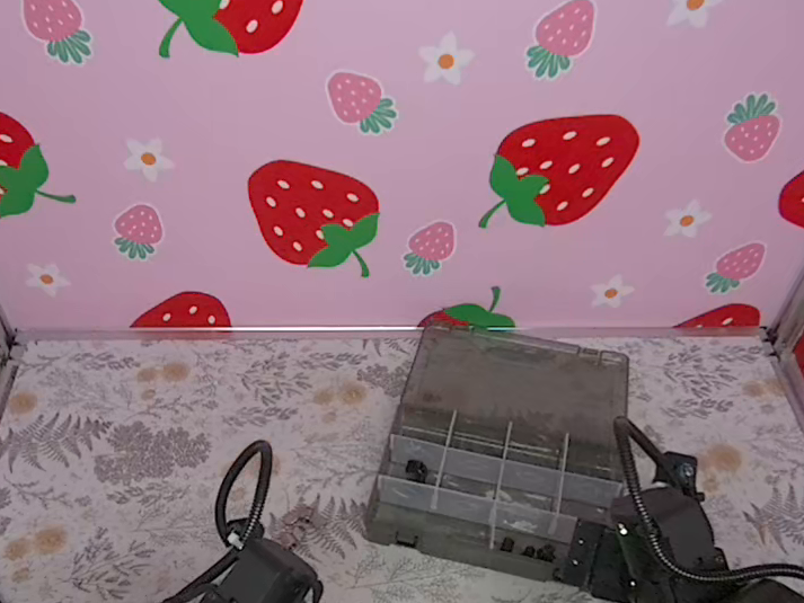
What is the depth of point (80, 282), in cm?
120.1
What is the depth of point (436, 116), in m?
1.008
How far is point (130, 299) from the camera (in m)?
1.213
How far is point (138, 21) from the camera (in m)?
0.915
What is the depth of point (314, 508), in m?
1.038
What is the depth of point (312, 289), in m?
1.207
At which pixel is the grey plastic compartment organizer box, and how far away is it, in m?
(512, 424), 1.149 m
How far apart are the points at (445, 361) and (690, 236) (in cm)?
38.0
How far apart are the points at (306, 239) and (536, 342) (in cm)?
37.5
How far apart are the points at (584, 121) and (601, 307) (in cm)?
31.7
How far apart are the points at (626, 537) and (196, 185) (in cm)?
72.2
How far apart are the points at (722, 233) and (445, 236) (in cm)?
38.7
